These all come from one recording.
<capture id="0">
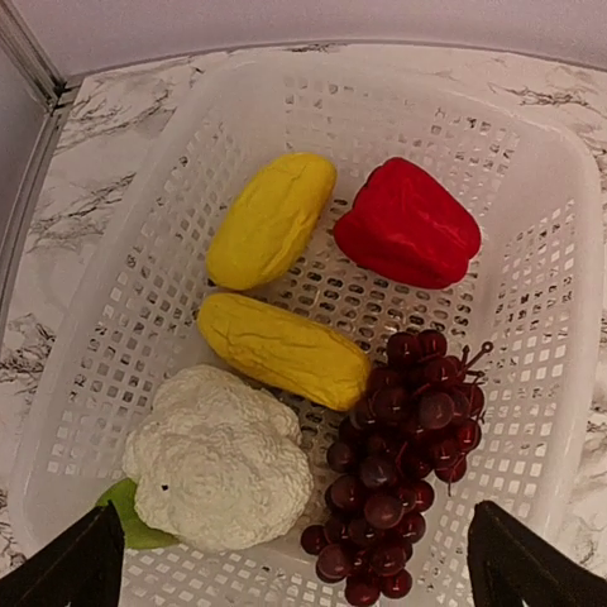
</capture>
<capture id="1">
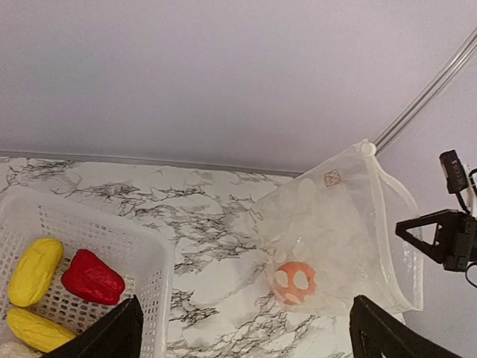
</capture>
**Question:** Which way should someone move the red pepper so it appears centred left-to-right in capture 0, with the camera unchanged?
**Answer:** left

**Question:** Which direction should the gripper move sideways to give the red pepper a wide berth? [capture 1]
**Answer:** right

